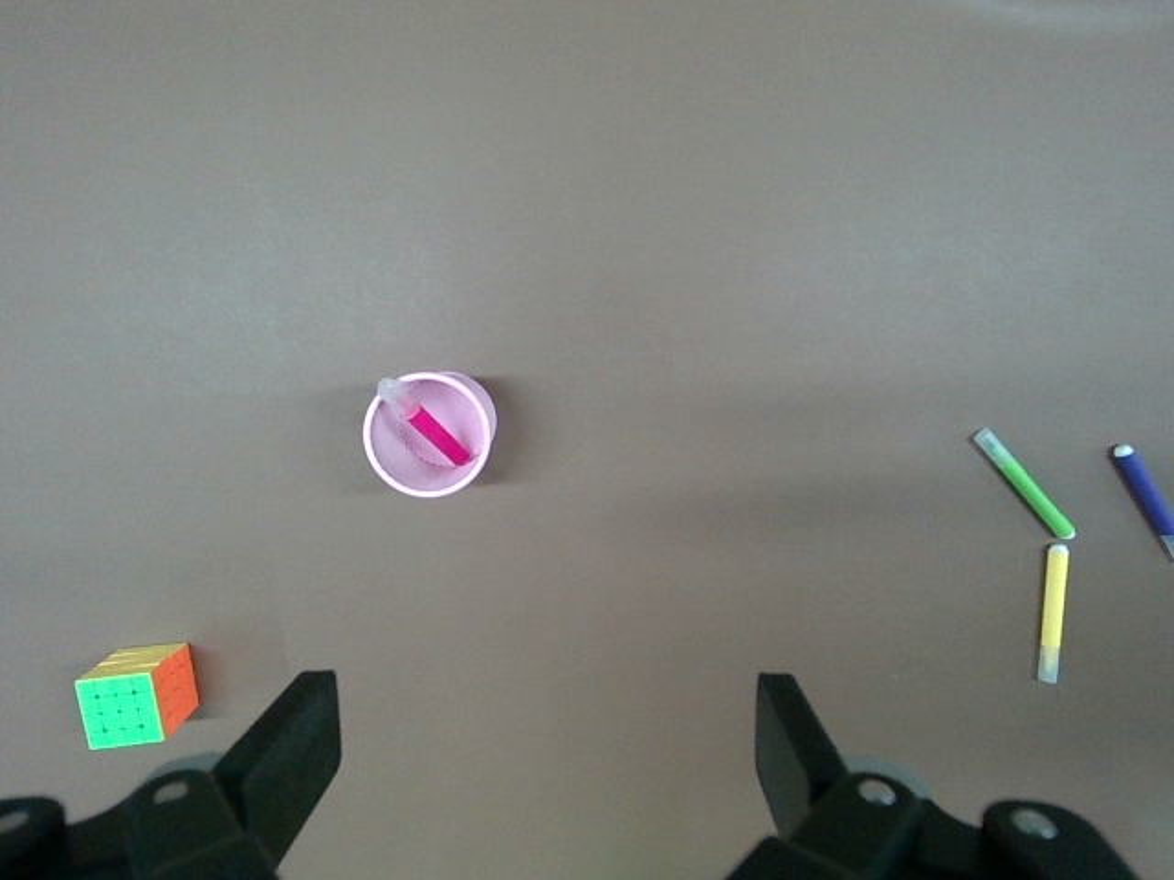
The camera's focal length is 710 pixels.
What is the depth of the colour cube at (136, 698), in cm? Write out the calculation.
Actual size ≈ 8.3 cm
Endpoints: (129, 647), (144, 744)
Apparent size = √((144 − 129)² + (744 − 647)²) = 98 px
Distance = focal length × actual size ÷ apparent size = 710 × 8.3 ÷ 98 = 60.1 cm
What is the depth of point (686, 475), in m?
0.622
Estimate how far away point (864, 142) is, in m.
0.587
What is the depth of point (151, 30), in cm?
54.6
